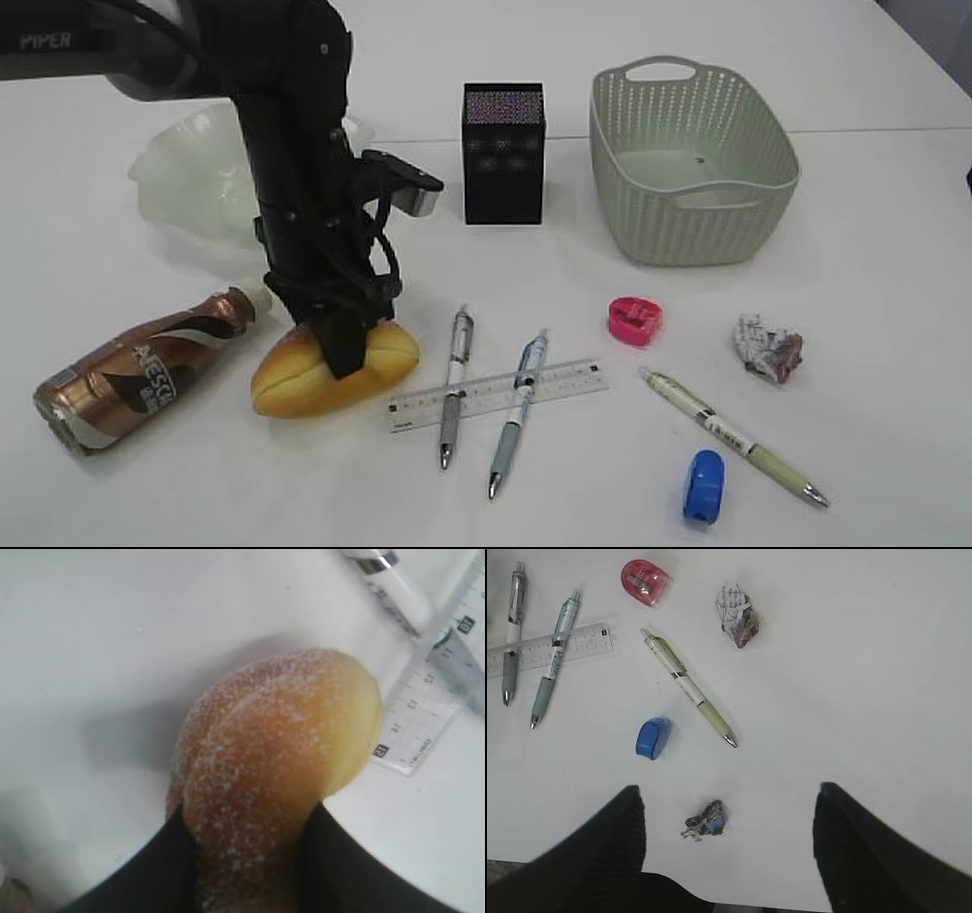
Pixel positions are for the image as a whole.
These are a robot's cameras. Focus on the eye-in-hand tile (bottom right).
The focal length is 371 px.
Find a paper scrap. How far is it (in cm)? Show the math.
Pixel: (707, 822)
Edge pixels: (699, 814), (714, 836)
Span in pixels = √((714 - 699)² + (836 - 814)²) = 27 px
True span ≈ 2.4 cm
Depth = focal length × true span / span in pixels = 371 × 2.4 / 27 = 33.0 cm
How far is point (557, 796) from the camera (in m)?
0.391
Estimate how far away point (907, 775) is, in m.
0.341
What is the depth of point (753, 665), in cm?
35.9
